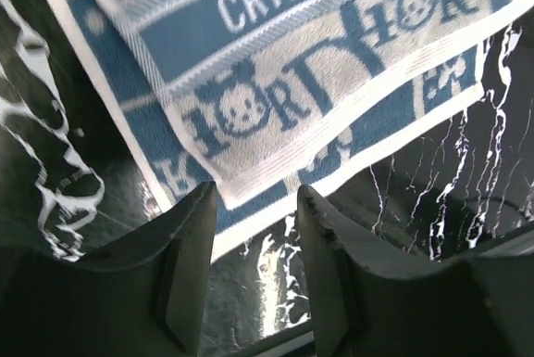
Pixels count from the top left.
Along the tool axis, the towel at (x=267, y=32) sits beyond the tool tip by seven centimetres.
